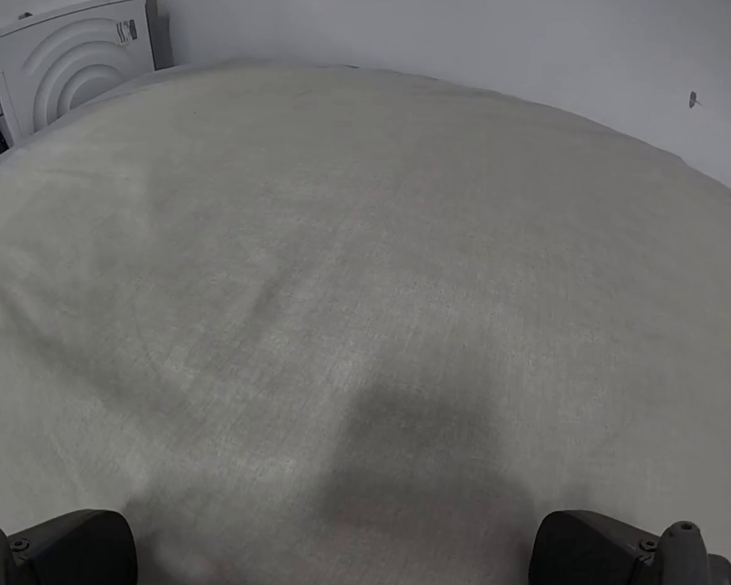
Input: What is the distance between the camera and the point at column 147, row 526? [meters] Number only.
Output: 0.07
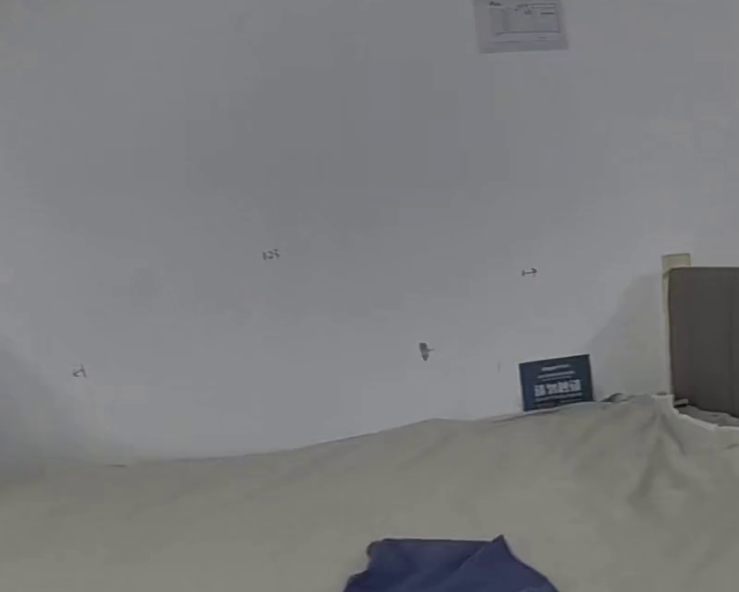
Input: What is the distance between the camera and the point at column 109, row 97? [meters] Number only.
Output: 1.34
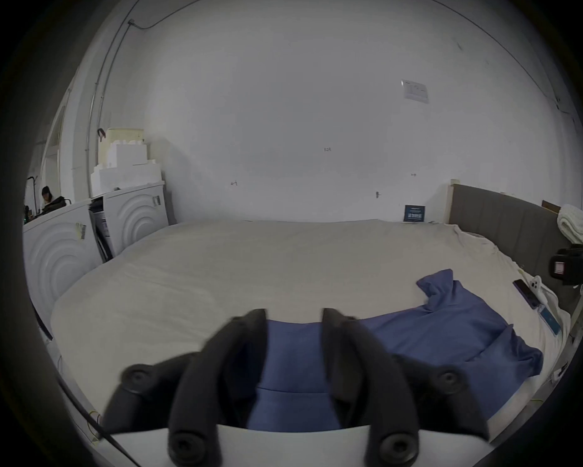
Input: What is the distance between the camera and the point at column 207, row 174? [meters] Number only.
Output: 1.18
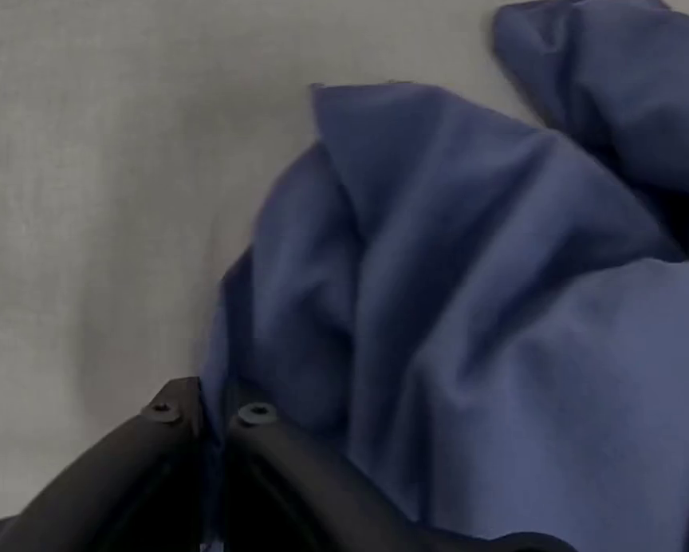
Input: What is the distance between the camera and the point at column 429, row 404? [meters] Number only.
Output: 0.12
